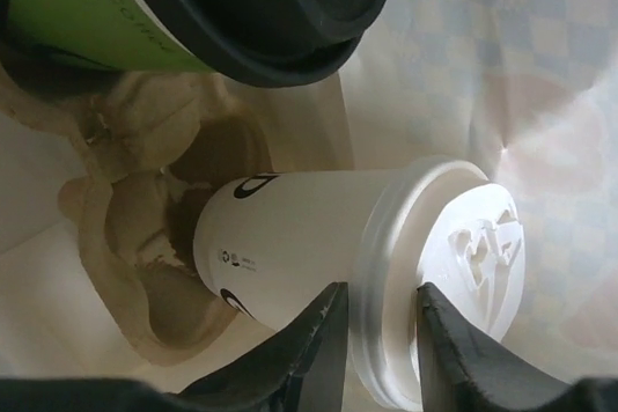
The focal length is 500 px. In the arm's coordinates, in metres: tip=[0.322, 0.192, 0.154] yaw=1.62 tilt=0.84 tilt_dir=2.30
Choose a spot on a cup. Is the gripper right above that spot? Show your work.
Cup: pixel (387, 230)
Spot straight below the gripper: (375, 288)
Offset right in the image ≈ 0.006 m
Offset up in the image ≈ 0.016 m
Image right, in the arm's axes = (cos(yaw), sin(yaw)) = (cos(1.62), sin(1.62)) = (-0.049, 0.999)
Image up, in the arm's axes = (-sin(yaw), cos(yaw)) = (-0.999, -0.049)
Move = offset right * image right + offset up * image up = 0.006 * (-0.049, 0.999) + 0.016 * (-0.999, -0.049) = (-0.016, 0.005) m
Goal = tip + move = (0.322, 0.192) + (-0.016, 0.005) = (0.306, 0.197) m
Length of the move = sqrt((-0.016)^2 + 0.005^2) = 0.017 m
Lined up (within 0.02 m)? 0.017 < 0.02, so yes
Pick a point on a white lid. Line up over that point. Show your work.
White lid: pixel (444, 235)
Spot straight below the gripper: (375, 288)
Offset right in the image ≈ 0.027 m
Offset up in the image ≈ 0.011 m
Image right, in the arm's axes = (cos(yaw), sin(yaw)) = (cos(1.62), sin(1.62)) = (-0.049, 0.999)
Image up, in the arm's axes = (-sin(yaw), cos(yaw)) = (-0.999, -0.049)
Move = offset right * image right + offset up * image up = 0.027 * (-0.049, 0.999) + 0.011 * (-0.999, -0.049) = (-0.012, 0.026) m
Goal = tip + move = (0.322, 0.192) + (-0.012, 0.026) = (0.310, 0.218) m
Length of the move = sqrt((-0.012)^2 + 0.026^2) = 0.029 m
Lined up before moving (within 0.02 m)? 0.029 >= 0.02, so no
